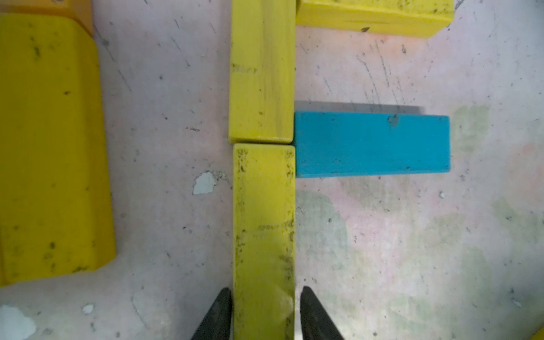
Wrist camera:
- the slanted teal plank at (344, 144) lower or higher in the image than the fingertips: Higher
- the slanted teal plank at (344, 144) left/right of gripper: Right
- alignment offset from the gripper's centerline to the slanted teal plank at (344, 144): 3.8 cm right, 6.1 cm up
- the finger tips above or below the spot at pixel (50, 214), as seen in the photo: Below
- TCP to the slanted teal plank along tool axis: 1 inch
